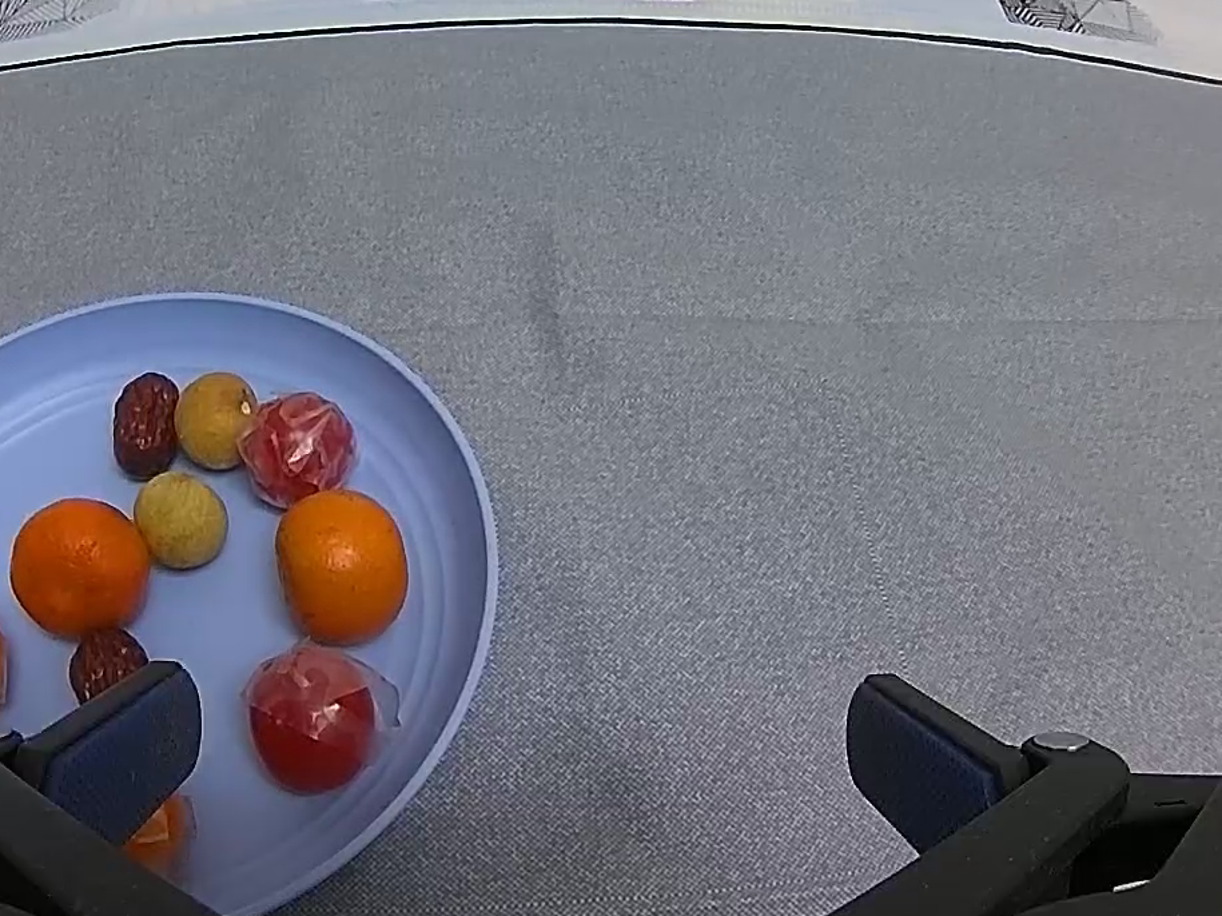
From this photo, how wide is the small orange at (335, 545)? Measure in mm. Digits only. 32
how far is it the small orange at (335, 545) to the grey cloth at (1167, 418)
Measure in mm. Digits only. 291
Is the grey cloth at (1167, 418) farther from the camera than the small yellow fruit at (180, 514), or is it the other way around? grey cloth
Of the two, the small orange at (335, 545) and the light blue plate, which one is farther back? light blue plate
